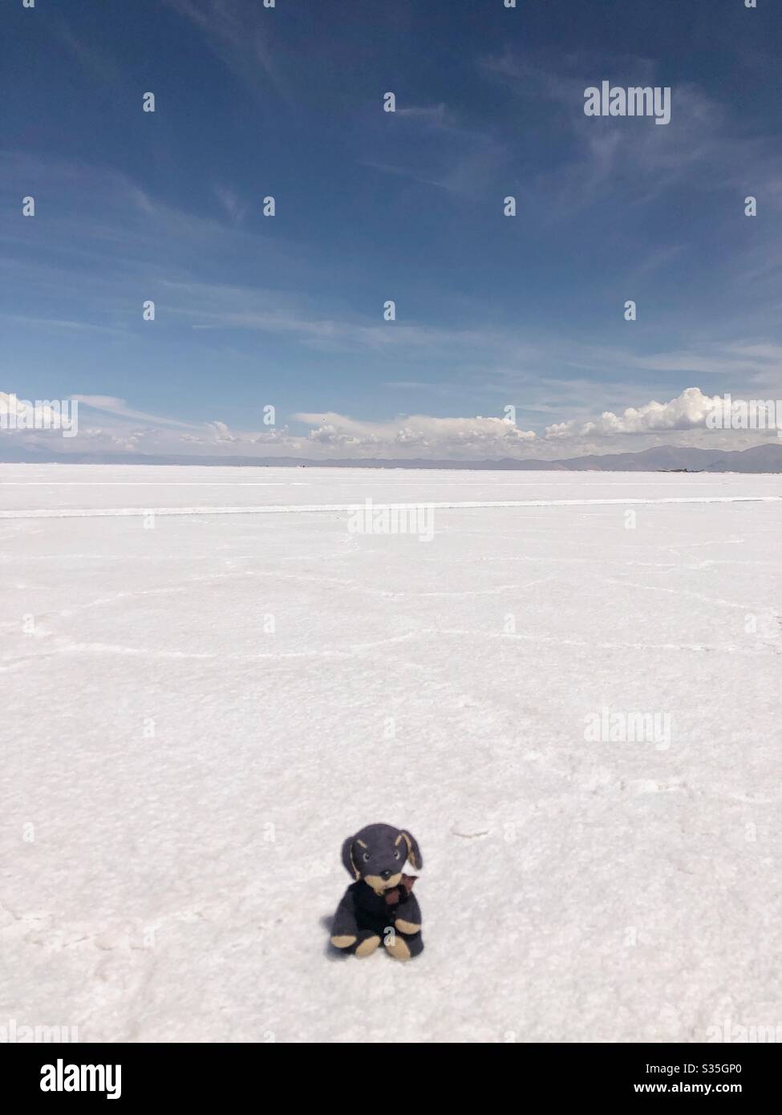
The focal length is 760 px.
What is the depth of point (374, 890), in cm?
87.4
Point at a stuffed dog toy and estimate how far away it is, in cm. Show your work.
Pixel: (379, 894)
Edge pixels: (370, 954), (382, 825)
Apparent span = √((382 − 370)² + (954 − 825)²) = 130 px
True span ≈ 15.0 cm
Distance from the camera = focal length × true span / apparent span = 760 × 15.0 / 130 = 87.7 cm
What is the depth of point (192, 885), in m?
0.941
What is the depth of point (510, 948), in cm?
87.3
